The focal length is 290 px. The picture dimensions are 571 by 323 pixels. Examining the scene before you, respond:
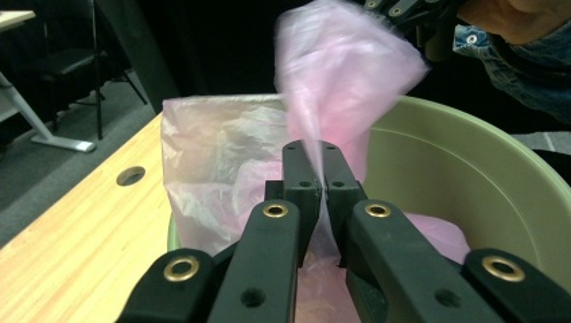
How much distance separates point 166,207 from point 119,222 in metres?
0.070

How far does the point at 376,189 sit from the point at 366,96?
167mm

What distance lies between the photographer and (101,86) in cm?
235.7

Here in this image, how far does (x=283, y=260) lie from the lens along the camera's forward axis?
0.057 metres

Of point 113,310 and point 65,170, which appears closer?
point 113,310

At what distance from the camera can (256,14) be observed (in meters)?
1.122

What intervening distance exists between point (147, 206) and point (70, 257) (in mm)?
114

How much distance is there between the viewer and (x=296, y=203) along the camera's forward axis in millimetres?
83

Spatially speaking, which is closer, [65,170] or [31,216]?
[31,216]

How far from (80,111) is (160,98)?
0.971m

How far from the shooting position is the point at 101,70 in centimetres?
209.7

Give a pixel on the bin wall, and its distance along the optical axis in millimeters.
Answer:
[463,168], 214 millimeters

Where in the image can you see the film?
(342,67)

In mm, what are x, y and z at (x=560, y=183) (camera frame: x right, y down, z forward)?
(148, 12, 156)

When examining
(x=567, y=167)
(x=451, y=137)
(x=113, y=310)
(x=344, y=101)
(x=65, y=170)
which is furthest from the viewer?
(x=65, y=170)

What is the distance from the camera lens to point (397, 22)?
0.203 m

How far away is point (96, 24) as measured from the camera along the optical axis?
5.480 feet

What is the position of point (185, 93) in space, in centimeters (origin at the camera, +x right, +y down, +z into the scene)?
(-54.4, -37.0, 158.0)

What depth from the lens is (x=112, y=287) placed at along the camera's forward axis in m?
0.352
